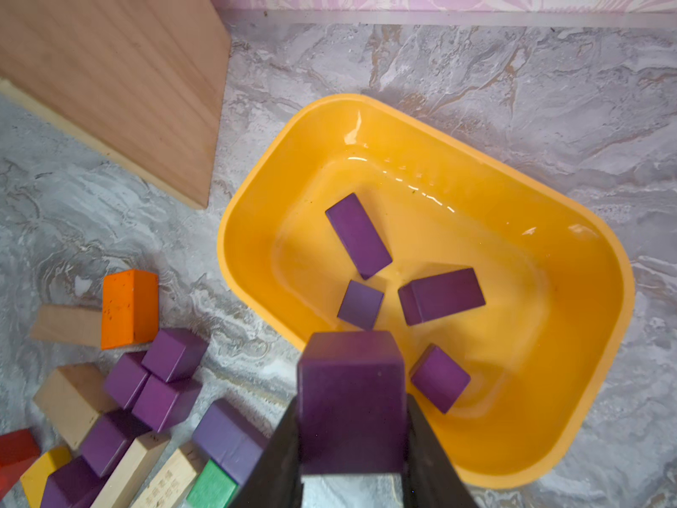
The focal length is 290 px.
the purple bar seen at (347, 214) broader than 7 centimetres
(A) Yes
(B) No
(B)

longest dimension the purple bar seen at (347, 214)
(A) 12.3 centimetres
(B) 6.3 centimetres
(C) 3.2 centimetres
(B)

